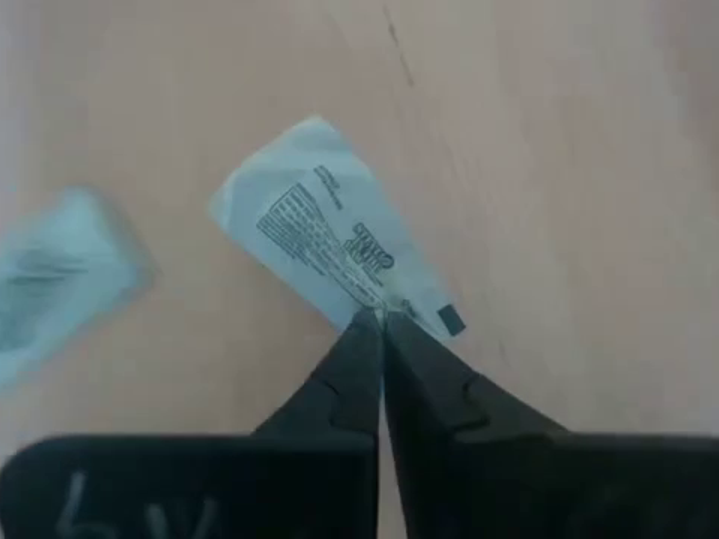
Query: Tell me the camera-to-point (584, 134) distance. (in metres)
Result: 0.147 m.
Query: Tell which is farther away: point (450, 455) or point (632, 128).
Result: Point (632, 128).
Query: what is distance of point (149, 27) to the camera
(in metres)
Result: 0.152 m.
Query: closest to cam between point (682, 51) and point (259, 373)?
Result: Point (259, 373).
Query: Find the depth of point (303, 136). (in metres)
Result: 0.121 m.
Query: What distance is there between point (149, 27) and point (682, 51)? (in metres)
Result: 0.164 m.
